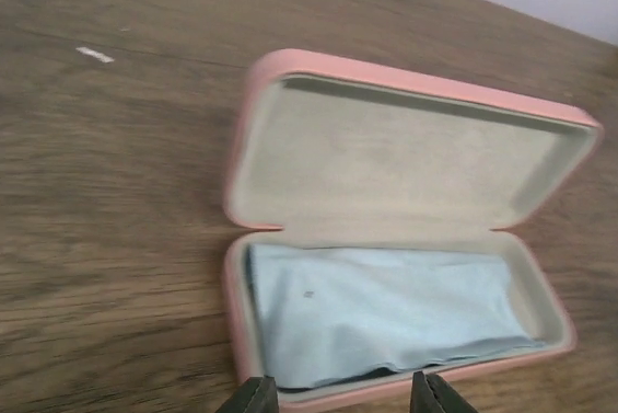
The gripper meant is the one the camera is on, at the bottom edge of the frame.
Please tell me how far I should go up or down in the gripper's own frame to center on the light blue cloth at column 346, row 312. Go 1 inch down.
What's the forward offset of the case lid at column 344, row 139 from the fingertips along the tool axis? Approximately 4 inches.
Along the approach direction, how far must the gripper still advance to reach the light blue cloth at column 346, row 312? Still 3 inches.
